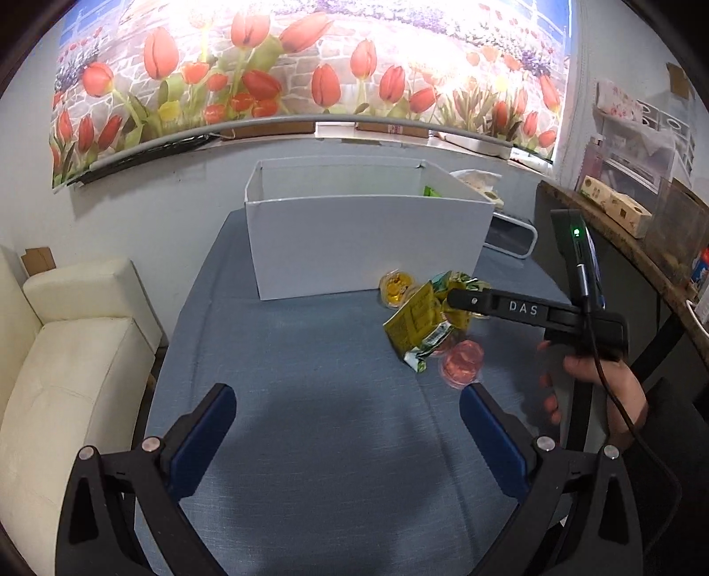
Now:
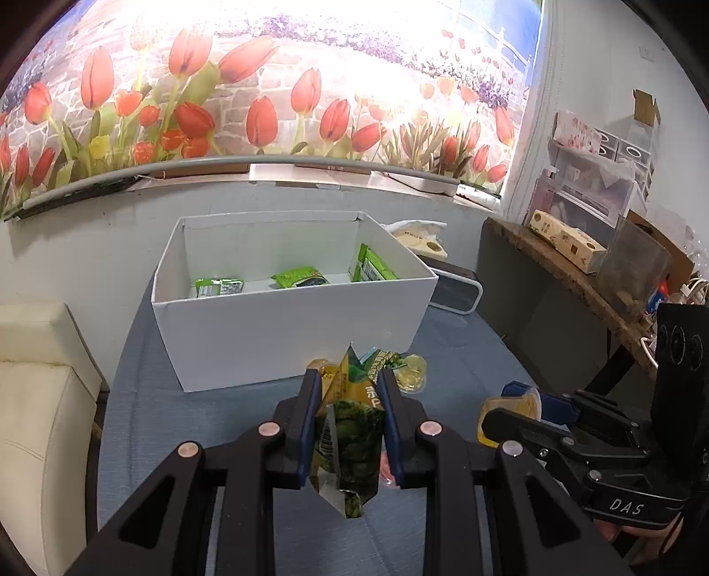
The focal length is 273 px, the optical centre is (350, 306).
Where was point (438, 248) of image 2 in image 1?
[495, 197]
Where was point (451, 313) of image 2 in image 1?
[509, 256]
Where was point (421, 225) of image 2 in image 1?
[478, 175]
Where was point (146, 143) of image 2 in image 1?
[217, 106]
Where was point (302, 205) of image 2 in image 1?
[367, 160]
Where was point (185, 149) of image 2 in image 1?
[255, 109]
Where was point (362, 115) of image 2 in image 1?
[417, 80]
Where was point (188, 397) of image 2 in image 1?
[264, 303]
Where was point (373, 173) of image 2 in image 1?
[431, 136]
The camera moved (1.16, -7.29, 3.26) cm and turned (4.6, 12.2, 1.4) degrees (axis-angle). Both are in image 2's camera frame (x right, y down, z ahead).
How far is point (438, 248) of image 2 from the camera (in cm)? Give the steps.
Same point in image 1: (495, 197)
Lens distortion: too large to triangulate
Depth by eye ≈ 48.5 cm
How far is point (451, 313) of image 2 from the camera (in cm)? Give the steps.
Same point in image 1: (509, 256)
Lens distortion: too large to triangulate
Depth by eye ≈ 46.1 cm
